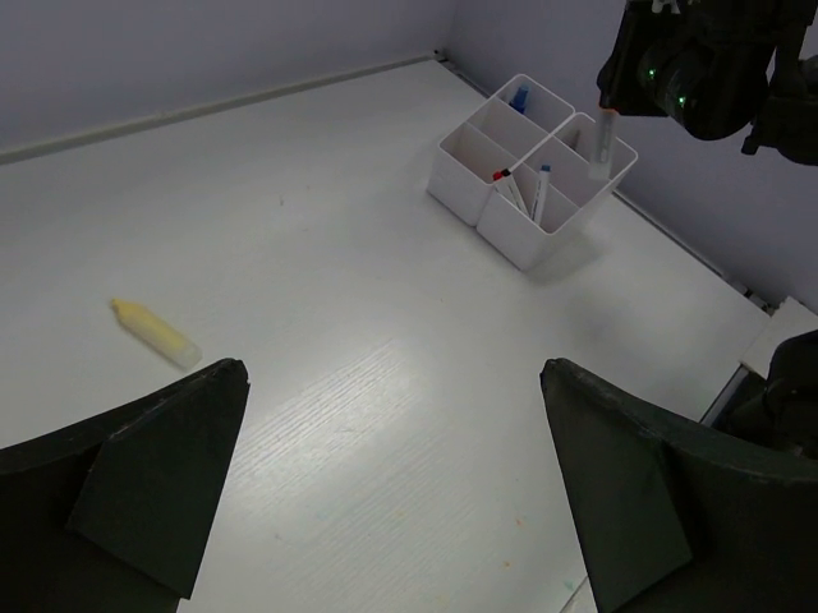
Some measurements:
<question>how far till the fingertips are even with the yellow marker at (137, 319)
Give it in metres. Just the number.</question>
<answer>0.199</answer>
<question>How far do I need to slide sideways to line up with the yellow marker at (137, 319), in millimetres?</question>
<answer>244 left</answer>
